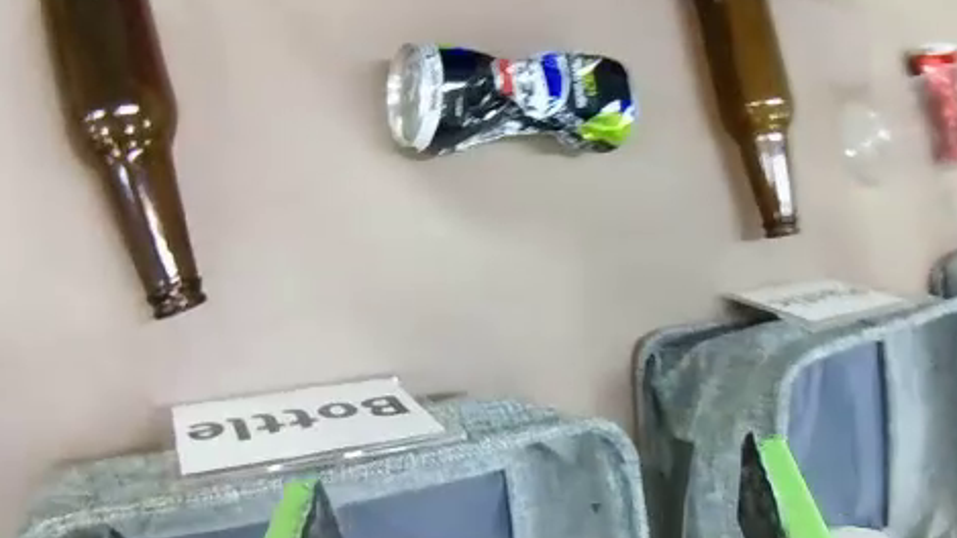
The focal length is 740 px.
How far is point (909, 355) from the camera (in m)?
0.539
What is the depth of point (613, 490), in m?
0.357
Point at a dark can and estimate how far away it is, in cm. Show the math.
Position in the image: (507, 100)
Edge pixels: (386, 101), (633, 101)
Apparent size = 633 - 386 = 247 px
Real size ≈ 13.5 cm
Distance = focal length * real size / apparent size = 740 * 13.5 / 247 = 40.4 cm
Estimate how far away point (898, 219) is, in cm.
60.6
